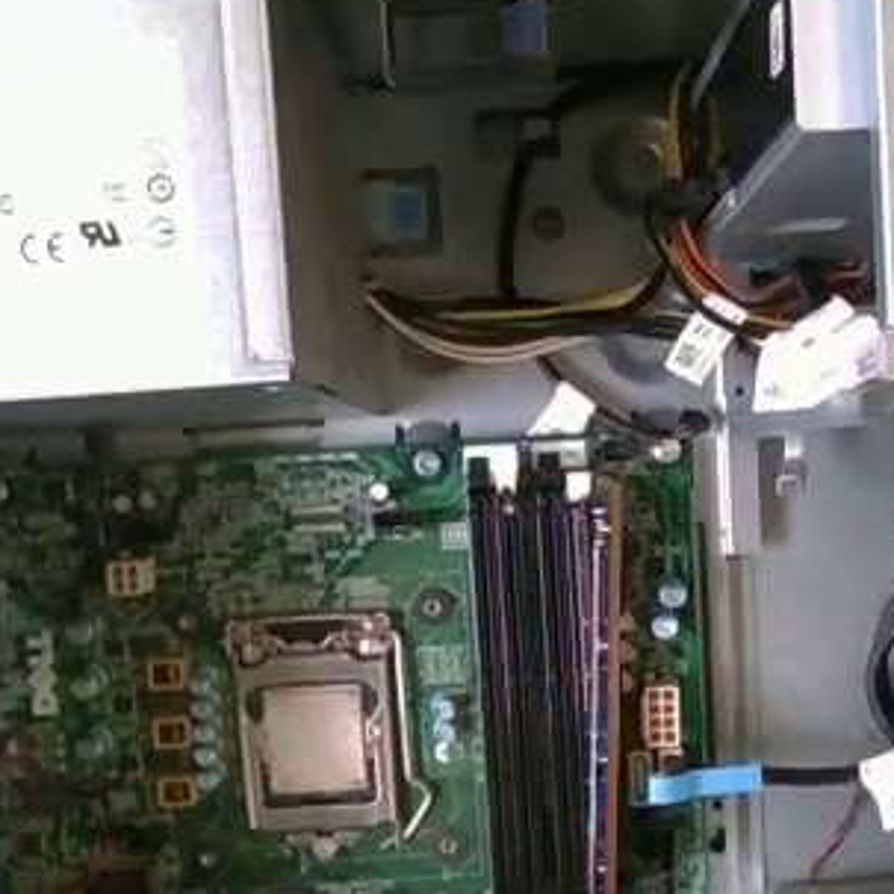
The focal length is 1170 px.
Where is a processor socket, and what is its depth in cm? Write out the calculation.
Position in the image: (320, 674)
Opposite edges: (314, 618), (324, 830)
Apparent size = sqrt((324 - 314)**2 + (830 - 618)**2) = 212 px
Actual size ~ 6.5 cm
Depth = focal length * actual size / apparent size = 1170 * 6.5 / 212 = 35.9 cm
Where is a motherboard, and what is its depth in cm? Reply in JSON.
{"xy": [213, 724], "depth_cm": 35.7}
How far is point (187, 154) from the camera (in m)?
0.204
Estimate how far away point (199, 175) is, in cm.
20.5
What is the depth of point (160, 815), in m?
0.362
